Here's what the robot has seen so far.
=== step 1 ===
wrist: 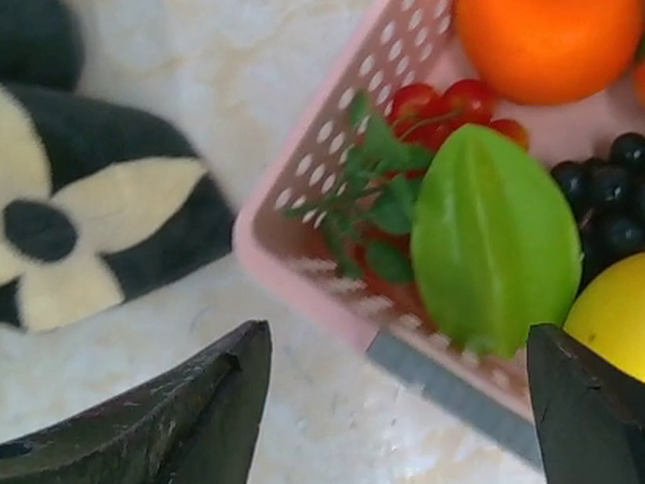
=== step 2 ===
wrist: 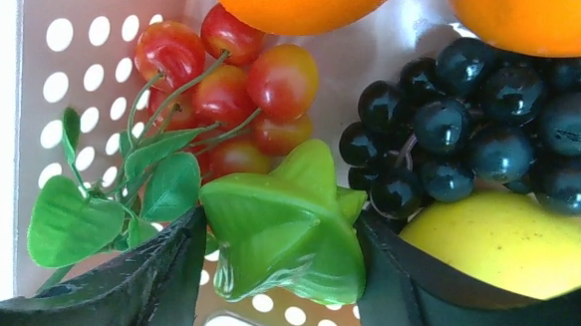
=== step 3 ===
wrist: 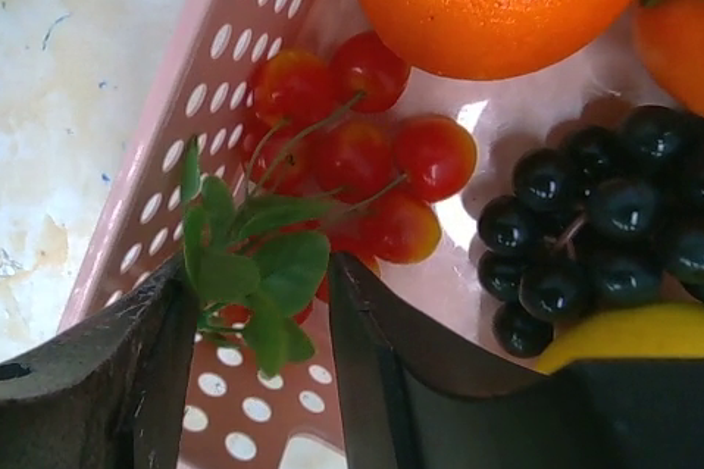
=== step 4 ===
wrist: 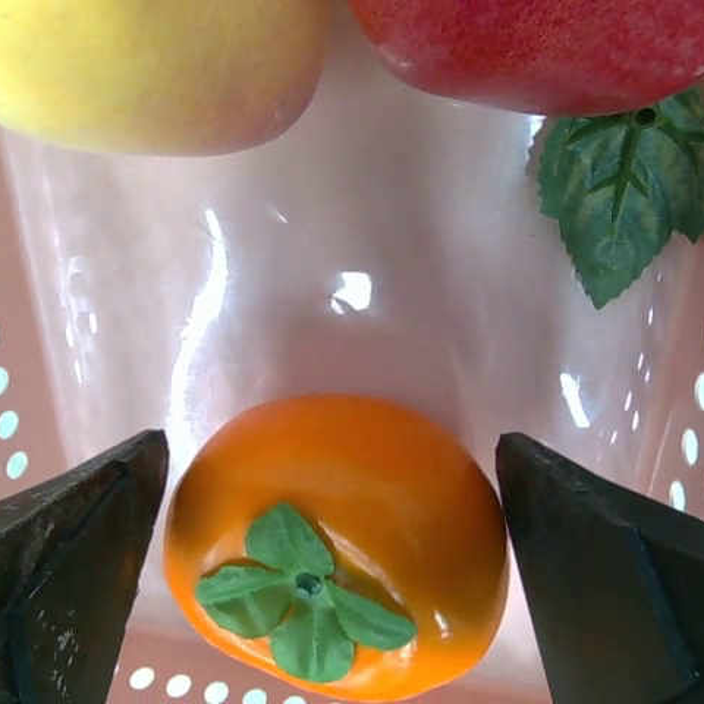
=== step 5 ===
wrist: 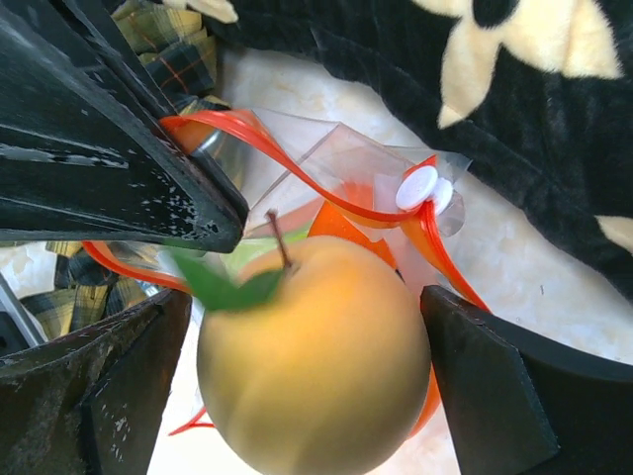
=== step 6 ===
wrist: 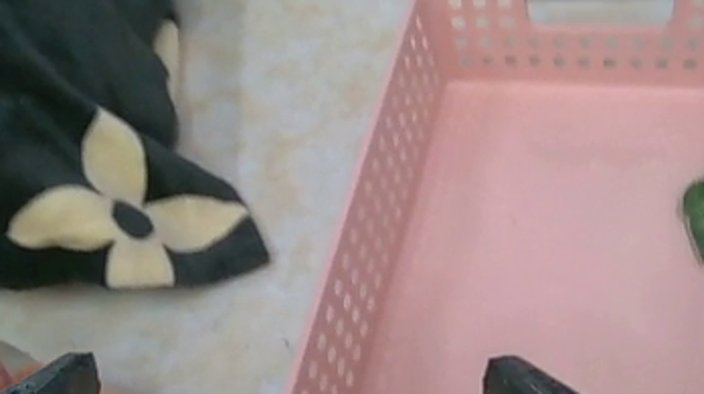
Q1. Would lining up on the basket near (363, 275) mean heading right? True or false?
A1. true

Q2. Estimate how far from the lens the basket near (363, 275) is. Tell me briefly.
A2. Approximately 16.8 inches.

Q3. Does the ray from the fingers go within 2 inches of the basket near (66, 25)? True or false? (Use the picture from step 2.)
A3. false

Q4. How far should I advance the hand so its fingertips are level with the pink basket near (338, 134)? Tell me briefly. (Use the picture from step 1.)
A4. About 4.3 inches along the axis.

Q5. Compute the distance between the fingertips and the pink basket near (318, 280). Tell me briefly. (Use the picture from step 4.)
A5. Roughly 1.7 inches.

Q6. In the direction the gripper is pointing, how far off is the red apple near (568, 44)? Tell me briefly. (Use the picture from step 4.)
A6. Looks like 0.2 inches.

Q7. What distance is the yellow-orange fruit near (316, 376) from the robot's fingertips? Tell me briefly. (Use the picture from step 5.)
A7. roughly 1.9 inches

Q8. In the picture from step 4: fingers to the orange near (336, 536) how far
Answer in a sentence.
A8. Distance is 1.4 inches.

